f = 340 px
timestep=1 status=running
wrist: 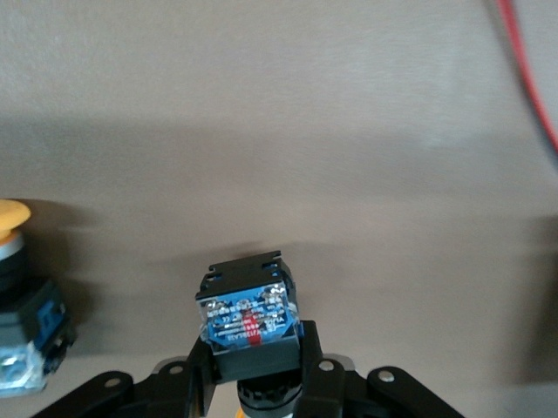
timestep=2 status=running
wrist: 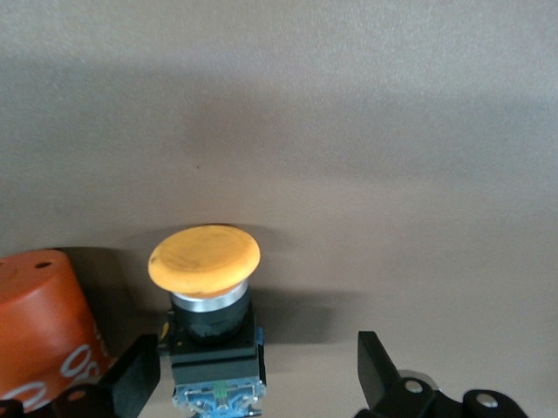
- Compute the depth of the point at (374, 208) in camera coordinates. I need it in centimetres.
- It's 14.2 centimeters away.
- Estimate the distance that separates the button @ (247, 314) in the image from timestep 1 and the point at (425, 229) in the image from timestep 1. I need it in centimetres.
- Close to 10.6 centimeters.
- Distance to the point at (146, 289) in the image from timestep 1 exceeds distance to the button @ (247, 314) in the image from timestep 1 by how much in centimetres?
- The gap is 3.9 centimeters.
